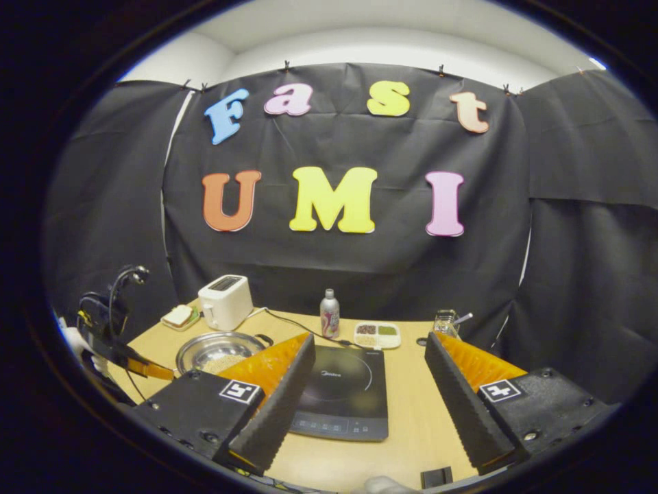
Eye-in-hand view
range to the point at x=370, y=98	0.800 m
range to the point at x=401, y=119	0.781 m
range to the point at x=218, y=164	0.936 m
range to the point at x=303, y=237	0.926 m
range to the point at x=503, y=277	0.705 m
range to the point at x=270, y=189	0.926 m
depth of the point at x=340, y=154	0.864 m
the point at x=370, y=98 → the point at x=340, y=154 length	0.369 m
